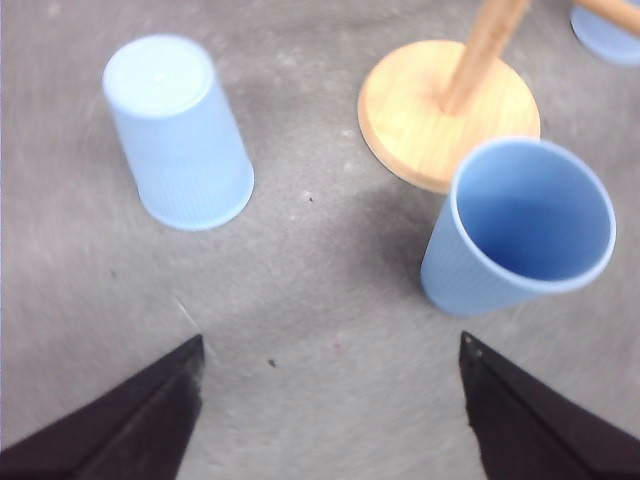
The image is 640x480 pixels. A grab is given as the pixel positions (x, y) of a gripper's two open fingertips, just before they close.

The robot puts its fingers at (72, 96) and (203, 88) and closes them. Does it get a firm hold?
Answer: No

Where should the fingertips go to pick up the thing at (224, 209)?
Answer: [[100, 142], [244, 104]]

